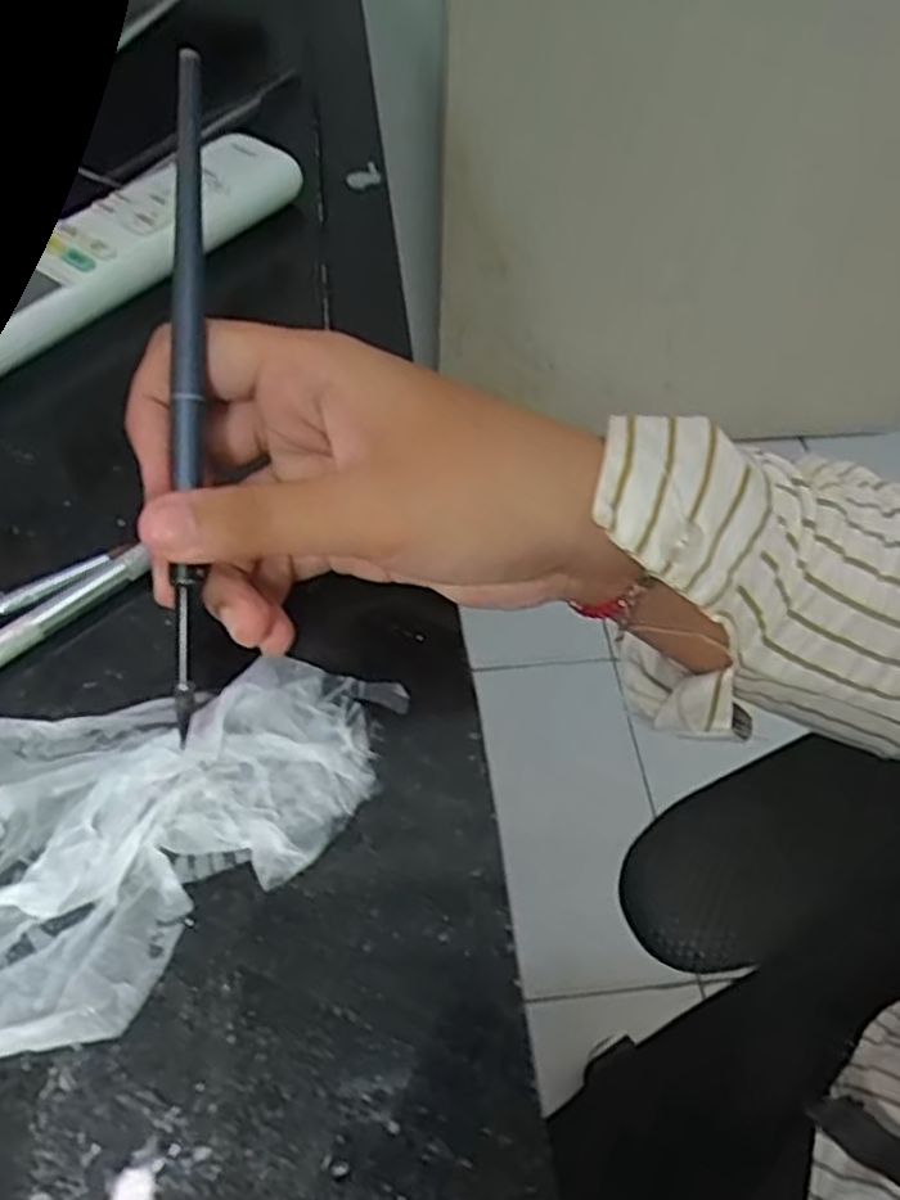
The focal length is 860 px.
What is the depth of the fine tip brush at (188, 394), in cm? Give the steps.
Edge pixels: (188, 48), (188, 733)
Physical span across the view ≈ 16.7 cm
Span in pixels = 733 - 48 = 685 px
Depth = focal length * physical span / span in pixels = 860 * 16.7 / 685 = 21.0 cm
